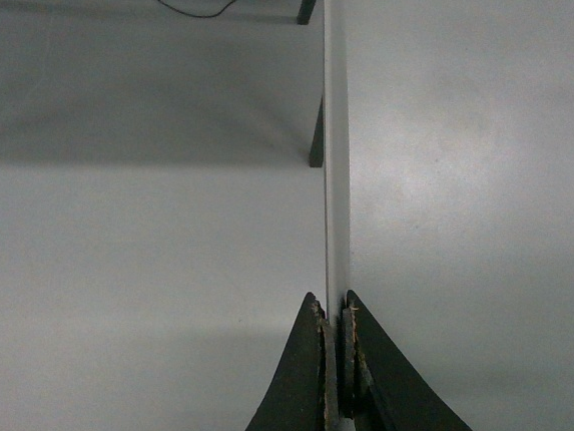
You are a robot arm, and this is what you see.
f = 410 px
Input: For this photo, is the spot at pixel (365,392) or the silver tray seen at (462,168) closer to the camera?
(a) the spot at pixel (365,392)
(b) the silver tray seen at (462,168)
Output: (a) the spot at pixel (365,392)
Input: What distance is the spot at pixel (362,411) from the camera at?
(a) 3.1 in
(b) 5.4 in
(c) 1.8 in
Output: (a) 3.1 in
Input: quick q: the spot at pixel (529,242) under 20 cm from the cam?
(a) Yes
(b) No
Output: (a) Yes
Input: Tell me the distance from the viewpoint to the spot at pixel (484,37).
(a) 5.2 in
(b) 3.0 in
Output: (a) 5.2 in
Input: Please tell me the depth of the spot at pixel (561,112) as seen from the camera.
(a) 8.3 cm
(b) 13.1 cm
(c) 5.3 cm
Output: (b) 13.1 cm
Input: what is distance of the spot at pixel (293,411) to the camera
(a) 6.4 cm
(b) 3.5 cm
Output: (a) 6.4 cm
